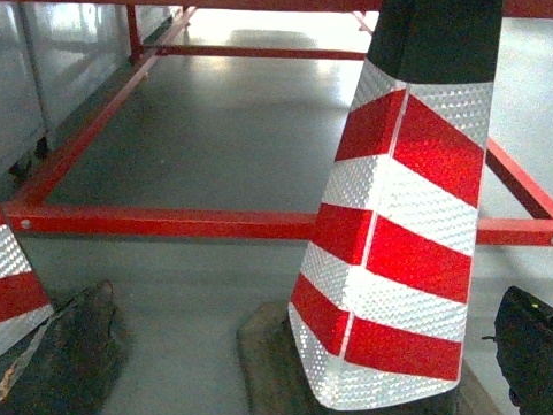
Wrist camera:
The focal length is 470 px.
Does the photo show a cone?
yes
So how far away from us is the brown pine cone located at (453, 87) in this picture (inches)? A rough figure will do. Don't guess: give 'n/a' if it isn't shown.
n/a
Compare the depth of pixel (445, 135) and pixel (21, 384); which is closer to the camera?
pixel (21, 384)
